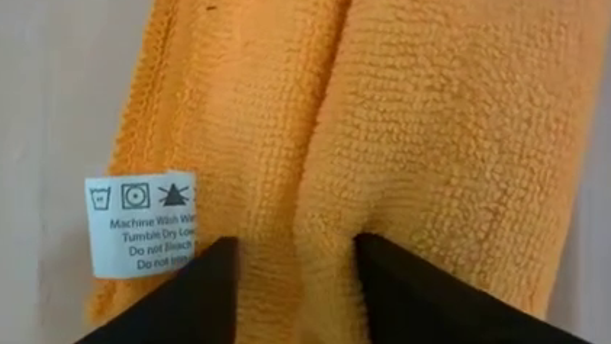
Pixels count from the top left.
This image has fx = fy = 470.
Distance between the ridge at pixel (293, 199) and the white care label at pixel (140, 224) please
I need it in cm. Roughly 3.7 cm in a straight line.
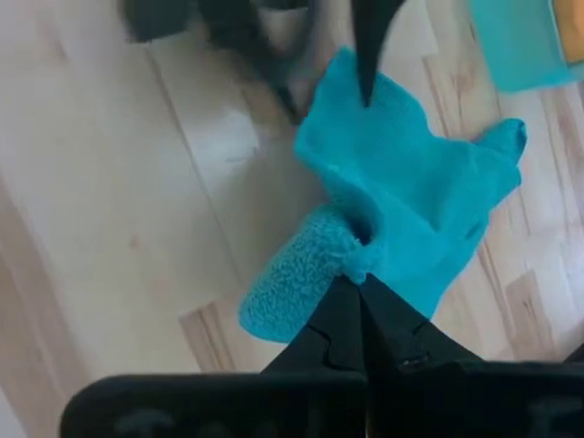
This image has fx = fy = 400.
Distance between the spot at (224, 331) and the spot at (138, 212) please
I need it in cm. Roughly 8.9 cm in a straight line.
